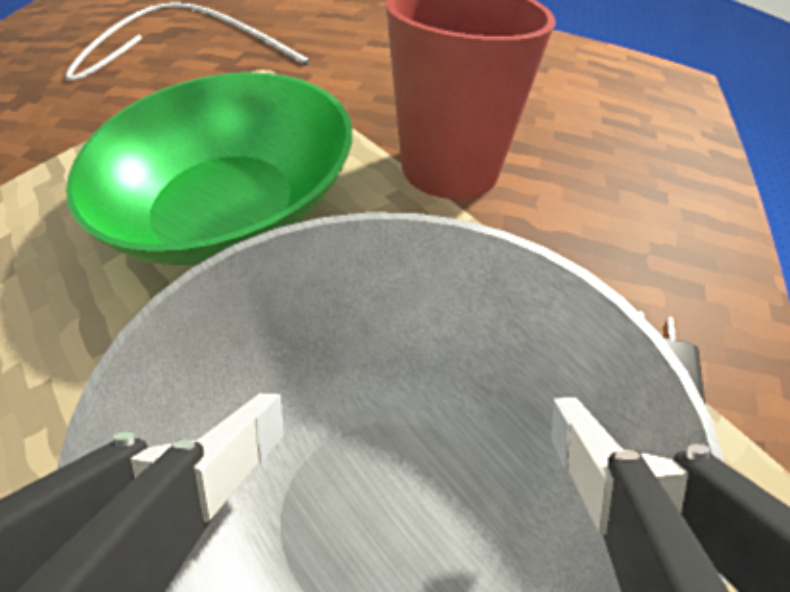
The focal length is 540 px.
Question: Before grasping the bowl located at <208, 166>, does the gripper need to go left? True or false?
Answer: true

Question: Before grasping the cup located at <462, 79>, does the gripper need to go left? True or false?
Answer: false

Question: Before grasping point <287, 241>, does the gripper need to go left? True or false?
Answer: true

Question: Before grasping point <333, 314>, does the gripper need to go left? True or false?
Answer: true

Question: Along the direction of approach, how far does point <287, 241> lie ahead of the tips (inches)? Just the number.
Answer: 0.8

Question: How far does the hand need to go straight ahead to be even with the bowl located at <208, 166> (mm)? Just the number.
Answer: 115

